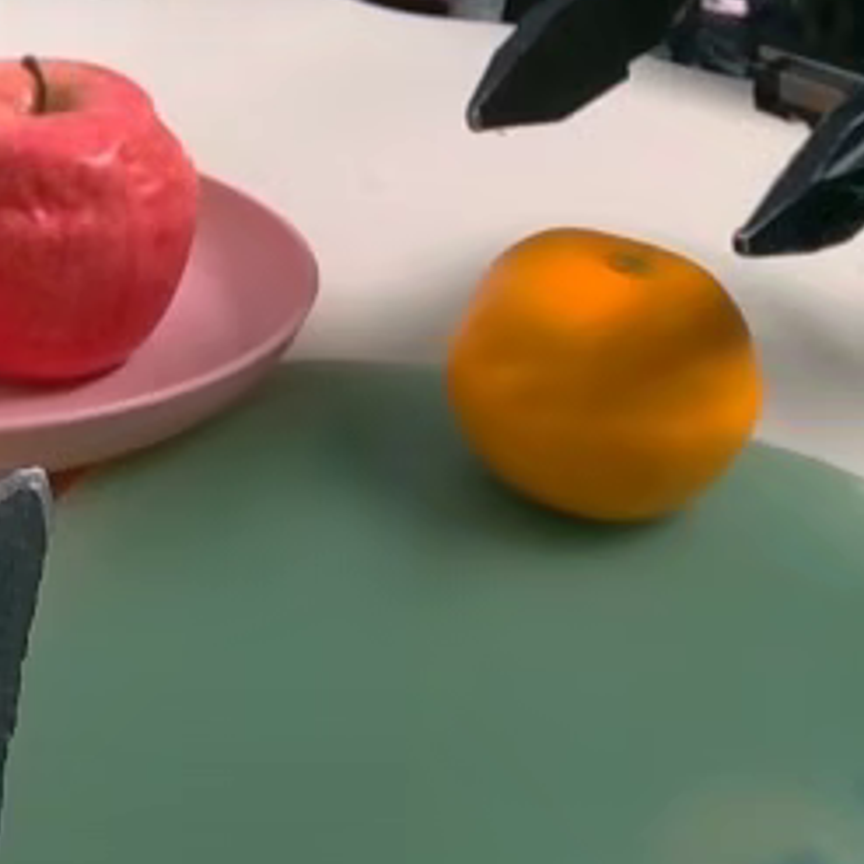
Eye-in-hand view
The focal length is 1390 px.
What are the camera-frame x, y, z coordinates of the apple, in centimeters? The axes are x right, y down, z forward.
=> -8.2, -4.7, 30.0
